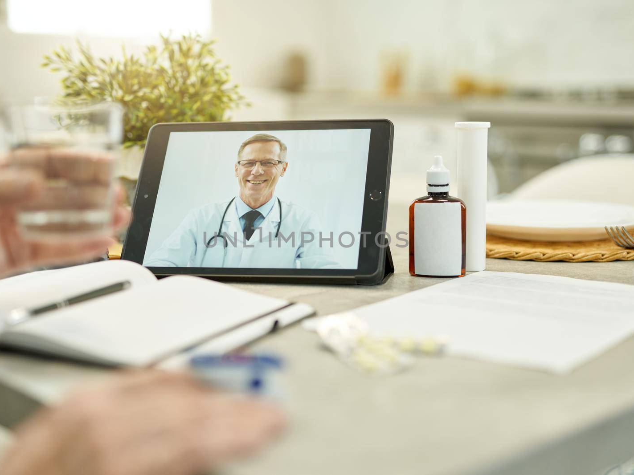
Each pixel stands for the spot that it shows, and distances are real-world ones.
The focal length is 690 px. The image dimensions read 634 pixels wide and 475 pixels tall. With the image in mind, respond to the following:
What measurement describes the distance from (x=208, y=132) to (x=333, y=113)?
3907 millimetres

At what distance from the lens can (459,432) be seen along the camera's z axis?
424 mm

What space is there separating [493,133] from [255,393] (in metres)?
3.61

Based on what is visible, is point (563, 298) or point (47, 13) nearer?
point (563, 298)

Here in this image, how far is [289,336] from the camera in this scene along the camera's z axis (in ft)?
2.05

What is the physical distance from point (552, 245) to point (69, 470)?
857mm

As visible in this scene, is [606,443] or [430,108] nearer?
[606,443]

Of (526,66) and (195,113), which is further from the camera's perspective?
(526,66)

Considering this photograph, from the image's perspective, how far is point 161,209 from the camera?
0.92 m

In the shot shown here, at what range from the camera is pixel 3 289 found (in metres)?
0.67

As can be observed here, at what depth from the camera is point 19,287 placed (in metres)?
0.68

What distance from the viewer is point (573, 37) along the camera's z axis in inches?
152

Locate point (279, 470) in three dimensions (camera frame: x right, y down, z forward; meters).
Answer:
(-0.02, 0.13, 0.37)

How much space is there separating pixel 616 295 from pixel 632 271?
0.55 ft

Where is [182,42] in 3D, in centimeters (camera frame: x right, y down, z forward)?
(-23, -33, 117)

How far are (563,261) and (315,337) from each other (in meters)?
0.51

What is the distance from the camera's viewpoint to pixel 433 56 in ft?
15.4

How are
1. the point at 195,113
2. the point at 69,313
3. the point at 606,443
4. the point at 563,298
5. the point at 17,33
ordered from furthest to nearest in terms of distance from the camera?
the point at 17,33 → the point at 195,113 → the point at 563,298 → the point at 69,313 → the point at 606,443

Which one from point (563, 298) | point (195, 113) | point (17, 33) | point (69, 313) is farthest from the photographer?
point (17, 33)

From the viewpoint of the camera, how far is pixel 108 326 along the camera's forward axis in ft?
1.90

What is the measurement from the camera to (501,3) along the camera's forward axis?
4217 mm

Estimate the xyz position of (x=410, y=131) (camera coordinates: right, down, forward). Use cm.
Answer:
(58, -67, 431)

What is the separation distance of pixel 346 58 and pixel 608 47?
2.12 m
